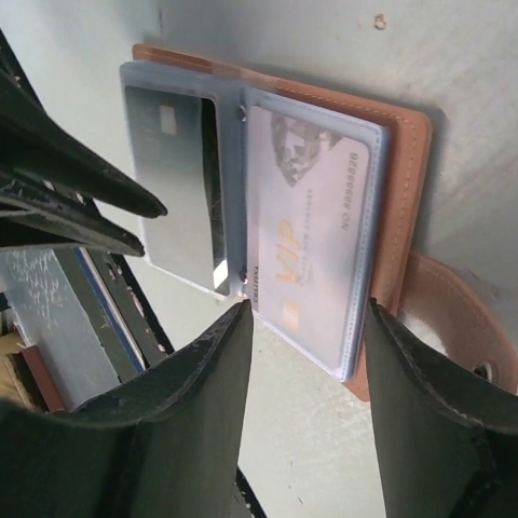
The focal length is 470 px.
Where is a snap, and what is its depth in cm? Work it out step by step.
Position in the image: (455, 313)
Edges: (407, 269), (517, 379)
Apparent size = √((517 - 407)² + (379 - 269)²) = 156 px
Physical size ≈ 4.4 cm
Depth = focal length × physical size / apparent size = 470 × 4.4 / 156 = 13.3 cm
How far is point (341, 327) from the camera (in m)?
0.166
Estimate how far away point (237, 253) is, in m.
0.194
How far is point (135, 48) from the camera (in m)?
0.214
